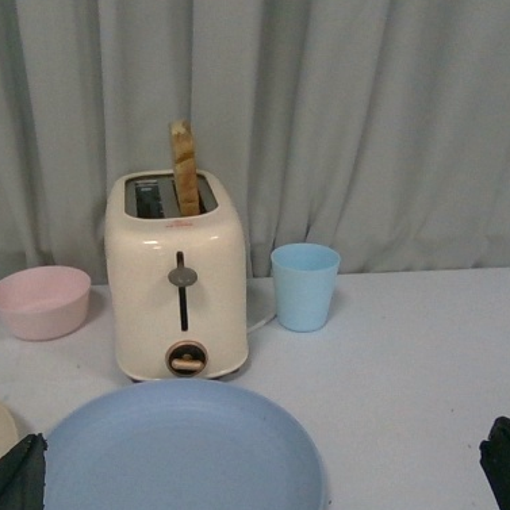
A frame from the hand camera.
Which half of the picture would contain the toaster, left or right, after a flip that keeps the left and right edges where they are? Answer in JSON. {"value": "left"}
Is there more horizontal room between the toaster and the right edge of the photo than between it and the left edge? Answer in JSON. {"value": "yes"}
